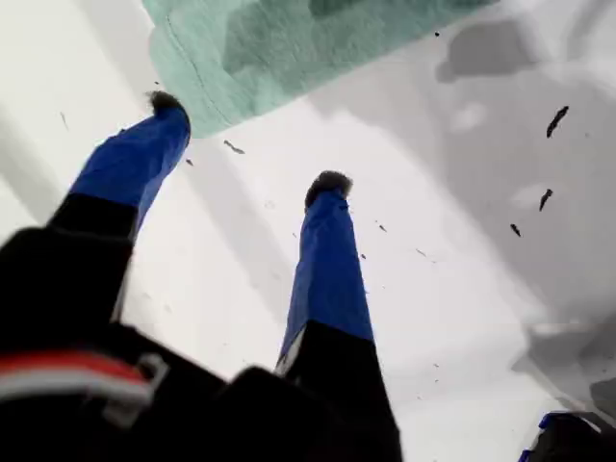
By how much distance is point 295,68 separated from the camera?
0.185m

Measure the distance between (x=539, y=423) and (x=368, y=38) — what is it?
22.1cm

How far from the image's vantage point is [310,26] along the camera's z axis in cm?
17.1

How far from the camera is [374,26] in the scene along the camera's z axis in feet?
0.535

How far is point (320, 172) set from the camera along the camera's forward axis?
0.701ft

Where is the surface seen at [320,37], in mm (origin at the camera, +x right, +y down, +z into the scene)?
(5, -71, 172)

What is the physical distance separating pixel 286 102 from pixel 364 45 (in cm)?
4.2

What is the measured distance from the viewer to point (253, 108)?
205mm

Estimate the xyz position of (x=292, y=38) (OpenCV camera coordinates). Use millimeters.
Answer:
(-5, -72, 177)

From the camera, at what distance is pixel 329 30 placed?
0.169 meters

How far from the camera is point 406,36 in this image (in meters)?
0.162

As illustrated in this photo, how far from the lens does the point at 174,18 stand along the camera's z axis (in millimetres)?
191

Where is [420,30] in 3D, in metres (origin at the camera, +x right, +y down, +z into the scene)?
(0.038, -0.067, 0.159)

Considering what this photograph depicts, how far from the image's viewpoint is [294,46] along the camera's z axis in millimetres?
179
